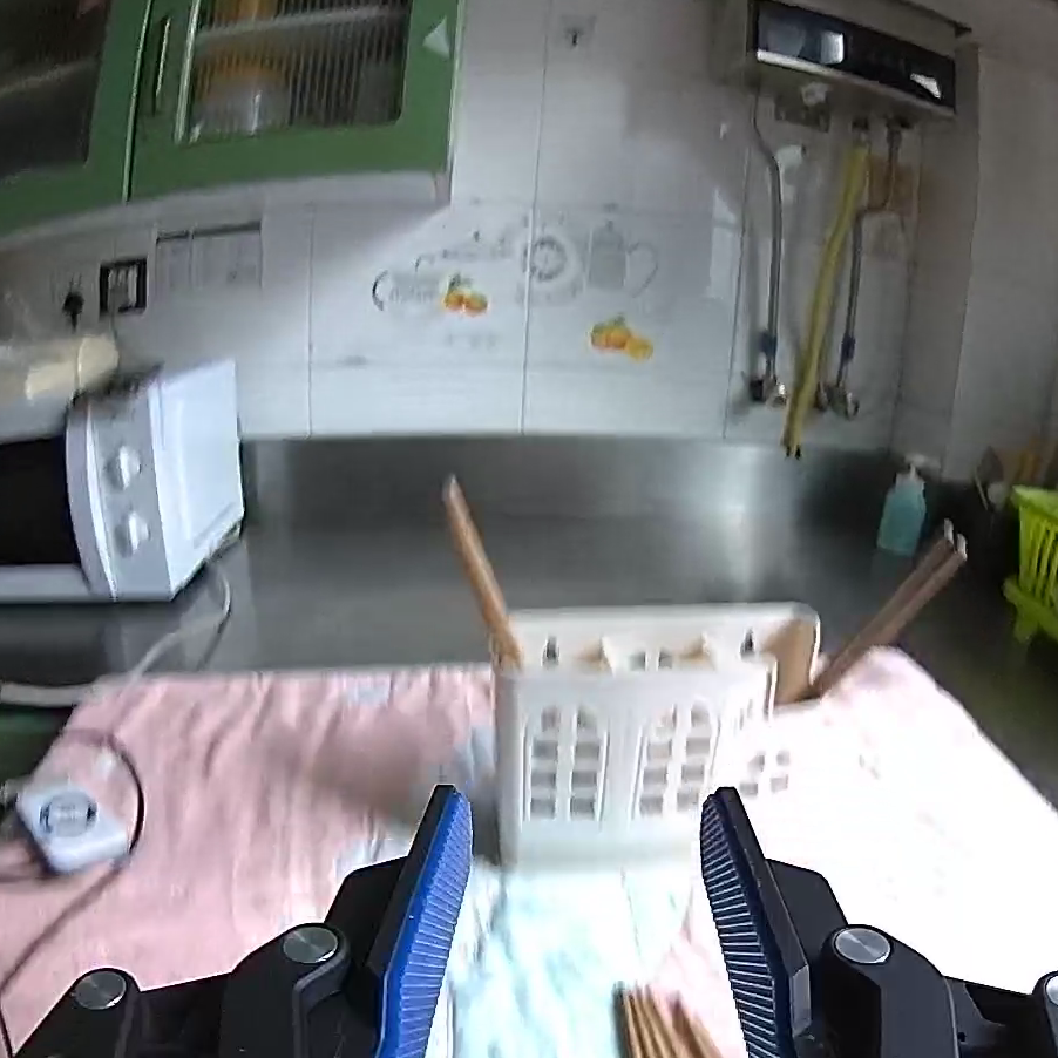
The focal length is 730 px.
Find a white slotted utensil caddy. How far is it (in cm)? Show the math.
Location: (638, 733)
Endpoints: (496, 739), (764, 730)
Size in pixels = √((764 − 496)² + (739 − 730)²) = 268 px
Real size ≈ 14.9 cm
Depth = focal length × real size / size in pixels = 730 × 14.9 / 268 = 40.6 cm
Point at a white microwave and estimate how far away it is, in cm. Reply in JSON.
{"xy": [69, 487], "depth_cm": 64.1}
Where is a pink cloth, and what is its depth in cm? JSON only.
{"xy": [251, 792], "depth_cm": 45.9}
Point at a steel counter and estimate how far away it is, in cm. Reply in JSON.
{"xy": [673, 522], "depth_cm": 112.5}
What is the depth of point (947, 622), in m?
0.851
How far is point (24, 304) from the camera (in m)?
0.751
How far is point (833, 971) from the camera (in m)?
0.074
